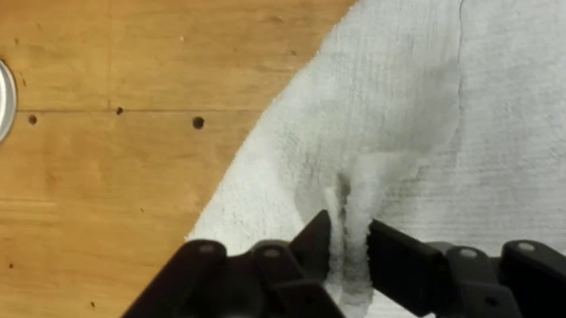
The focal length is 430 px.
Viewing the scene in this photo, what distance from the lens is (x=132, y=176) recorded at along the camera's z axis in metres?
0.335

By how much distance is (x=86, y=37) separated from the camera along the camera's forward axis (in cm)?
34.5

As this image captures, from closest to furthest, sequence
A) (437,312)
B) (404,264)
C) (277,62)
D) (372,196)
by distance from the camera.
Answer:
(437,312)
(404,264)
(372,196)
(277,62)

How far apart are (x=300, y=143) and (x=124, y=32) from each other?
0.726 ft

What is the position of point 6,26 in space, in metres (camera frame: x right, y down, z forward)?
(-0.240, -0.115, 0.368)

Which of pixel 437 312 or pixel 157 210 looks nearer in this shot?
pixel 437 312

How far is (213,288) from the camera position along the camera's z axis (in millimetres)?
107

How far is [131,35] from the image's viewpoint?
13.09 inches

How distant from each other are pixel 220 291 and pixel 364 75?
0.115 meters

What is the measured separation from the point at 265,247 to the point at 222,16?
23.0 centimetres

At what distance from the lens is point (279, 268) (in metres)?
0.111

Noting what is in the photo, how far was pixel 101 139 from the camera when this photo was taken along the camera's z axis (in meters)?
0.343

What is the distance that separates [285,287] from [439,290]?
1.40 inches

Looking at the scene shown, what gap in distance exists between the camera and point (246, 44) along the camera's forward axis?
30.5 cm

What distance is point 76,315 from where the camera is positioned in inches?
13.88

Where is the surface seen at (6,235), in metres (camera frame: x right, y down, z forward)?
(-0.248, 0.069, 0.375)

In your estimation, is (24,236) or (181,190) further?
(24,236)
